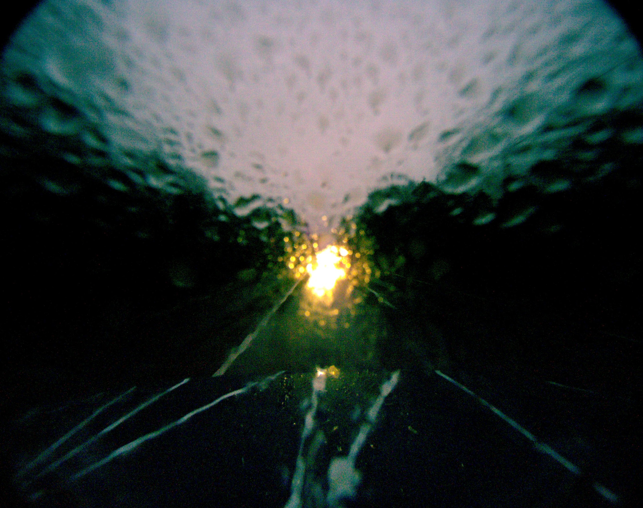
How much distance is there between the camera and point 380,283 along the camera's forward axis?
12385mm

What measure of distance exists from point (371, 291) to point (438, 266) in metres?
13.6

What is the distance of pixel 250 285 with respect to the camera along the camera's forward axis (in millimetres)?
13942

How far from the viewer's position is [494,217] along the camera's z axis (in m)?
17.5

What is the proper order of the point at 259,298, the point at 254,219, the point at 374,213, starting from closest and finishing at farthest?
the point at 259,298 → the point at 254,219 → the point at 374,213

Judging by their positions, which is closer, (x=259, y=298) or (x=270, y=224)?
(x=259, y=298)

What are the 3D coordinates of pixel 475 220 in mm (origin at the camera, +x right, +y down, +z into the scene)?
(16584, -3863, 24448)

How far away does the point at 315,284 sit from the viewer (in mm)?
12433

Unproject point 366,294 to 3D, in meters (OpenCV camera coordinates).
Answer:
(1.77, 1.53, 9.13)

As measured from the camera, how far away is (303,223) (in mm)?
78719

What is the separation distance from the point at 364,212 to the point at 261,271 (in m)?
34.2

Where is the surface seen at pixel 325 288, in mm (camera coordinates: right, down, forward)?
(149, 1543, 10990)

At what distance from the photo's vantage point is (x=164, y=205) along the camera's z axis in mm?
12884

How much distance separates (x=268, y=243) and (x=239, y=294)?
85.1 ft

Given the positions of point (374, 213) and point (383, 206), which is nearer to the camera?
point (383, 206)

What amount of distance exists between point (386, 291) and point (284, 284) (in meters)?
6.24

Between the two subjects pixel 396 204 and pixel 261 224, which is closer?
pixel 261 224

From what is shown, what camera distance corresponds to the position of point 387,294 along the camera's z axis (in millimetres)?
9080

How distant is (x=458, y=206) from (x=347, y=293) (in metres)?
17.3

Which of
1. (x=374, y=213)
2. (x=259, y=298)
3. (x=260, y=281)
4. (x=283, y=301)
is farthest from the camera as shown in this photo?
(x=374, y=213)

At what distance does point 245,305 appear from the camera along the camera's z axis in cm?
845

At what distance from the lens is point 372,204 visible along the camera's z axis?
54616mm

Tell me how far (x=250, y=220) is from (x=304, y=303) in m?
21.9
